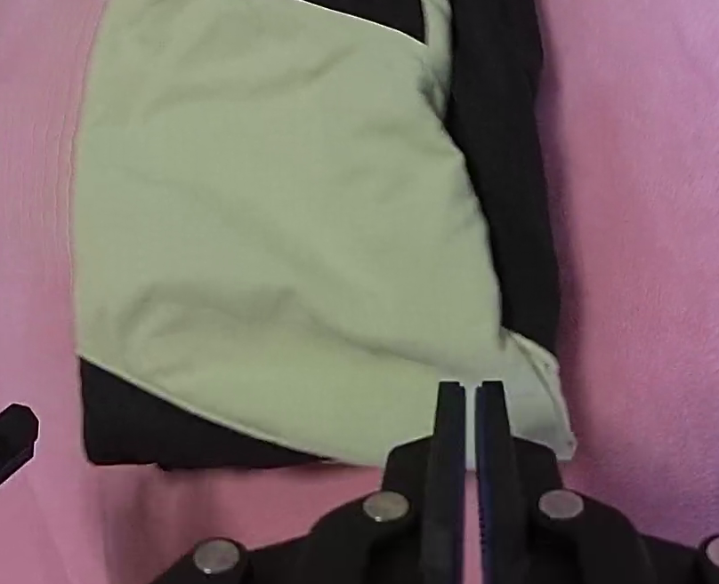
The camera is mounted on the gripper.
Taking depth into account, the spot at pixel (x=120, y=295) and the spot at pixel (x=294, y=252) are eleven centimetres apart.
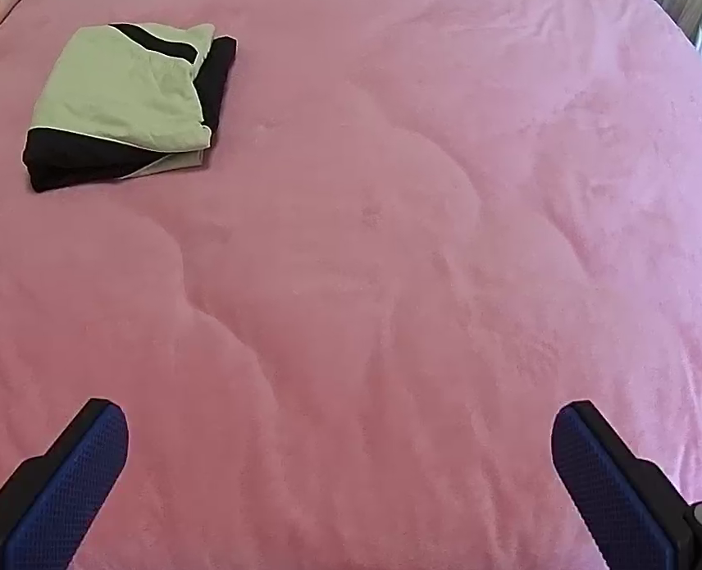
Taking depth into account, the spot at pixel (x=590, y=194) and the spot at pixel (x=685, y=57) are forty-eight centimetres apart.
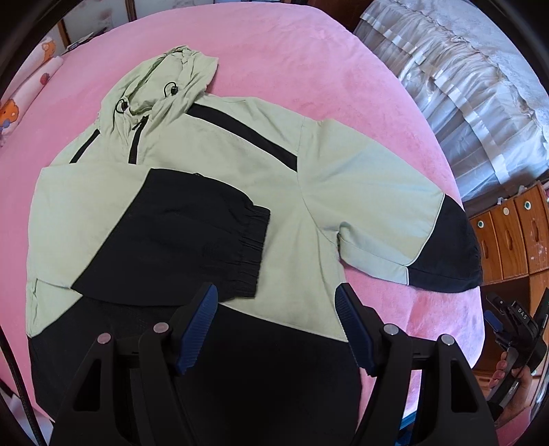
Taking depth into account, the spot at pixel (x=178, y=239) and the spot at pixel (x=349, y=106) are thirty-nine centimetres apart.
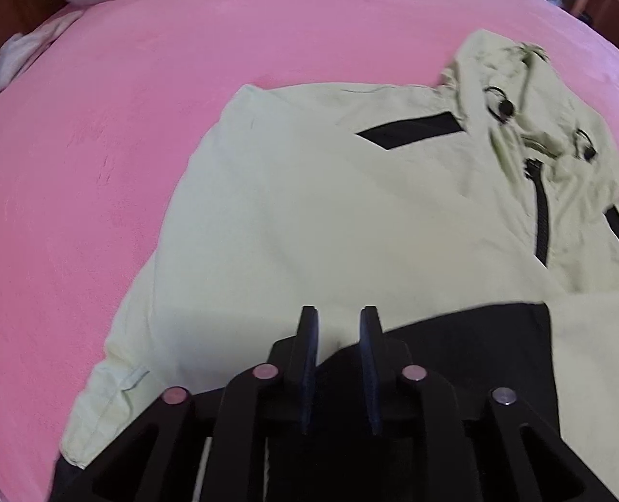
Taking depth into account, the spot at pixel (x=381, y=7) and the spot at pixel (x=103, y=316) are fifty-five centimetres apart.
